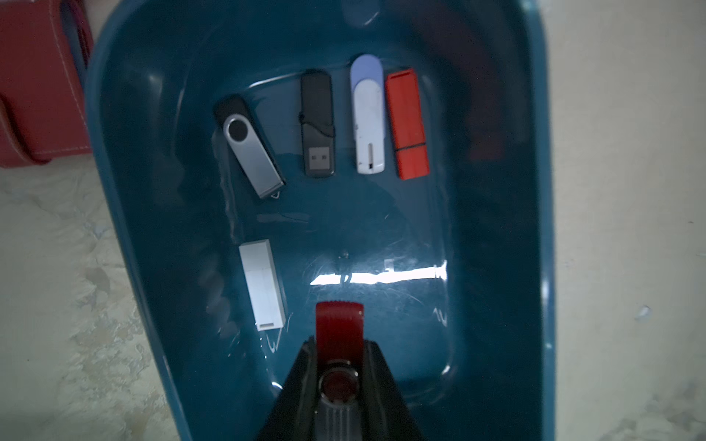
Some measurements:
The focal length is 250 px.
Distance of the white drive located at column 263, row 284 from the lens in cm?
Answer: Around 15.9 centimeters
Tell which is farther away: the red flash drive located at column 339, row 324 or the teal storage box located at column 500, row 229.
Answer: The teal storage box
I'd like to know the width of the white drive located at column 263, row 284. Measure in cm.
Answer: Around 2.0 centimeters
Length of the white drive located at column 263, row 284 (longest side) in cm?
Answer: Around 5.6 centimeters
